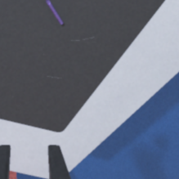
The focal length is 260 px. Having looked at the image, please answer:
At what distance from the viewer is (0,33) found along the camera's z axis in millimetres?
275

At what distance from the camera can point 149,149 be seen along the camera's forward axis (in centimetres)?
176.8

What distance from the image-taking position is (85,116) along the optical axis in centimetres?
40.0

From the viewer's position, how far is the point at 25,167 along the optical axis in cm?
45.4
